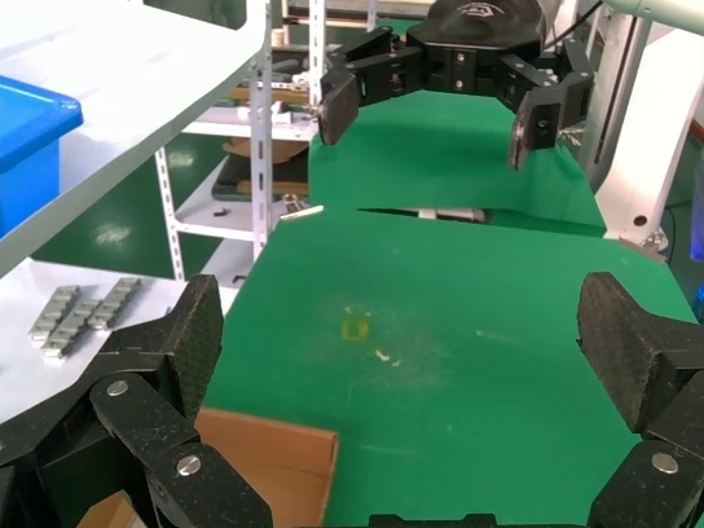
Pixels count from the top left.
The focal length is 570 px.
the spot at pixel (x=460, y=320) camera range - 0.727m.
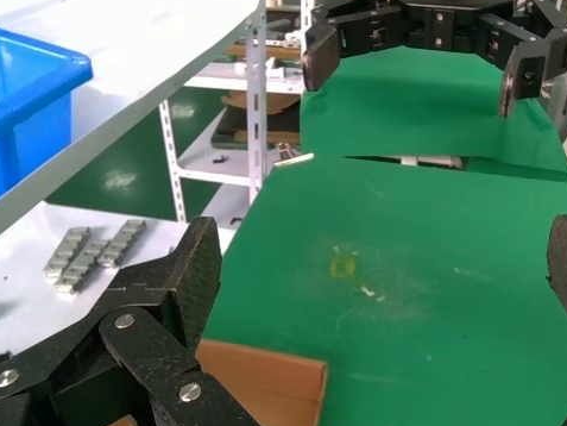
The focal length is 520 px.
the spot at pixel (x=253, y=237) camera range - 0.758m.
